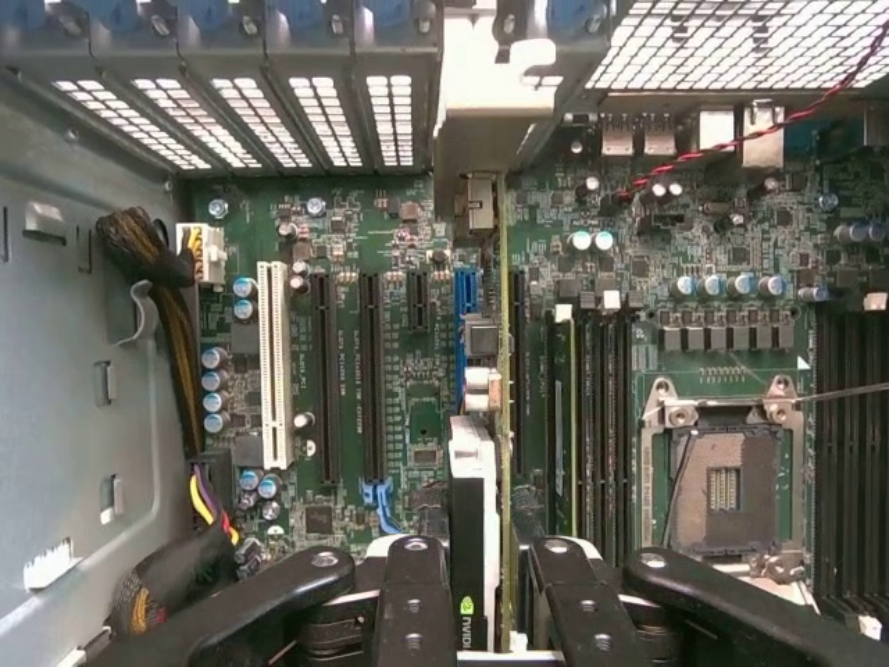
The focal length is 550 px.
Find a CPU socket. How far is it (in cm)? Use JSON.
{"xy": [723, 487], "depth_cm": 24.6}
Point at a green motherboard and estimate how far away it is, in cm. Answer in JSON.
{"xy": [403, 417], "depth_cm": 24.1}
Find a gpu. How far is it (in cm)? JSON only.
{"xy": [475, 502], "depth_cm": 12.4}
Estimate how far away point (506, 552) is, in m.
0.126
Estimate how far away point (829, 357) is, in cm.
24.3
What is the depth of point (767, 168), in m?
0.218
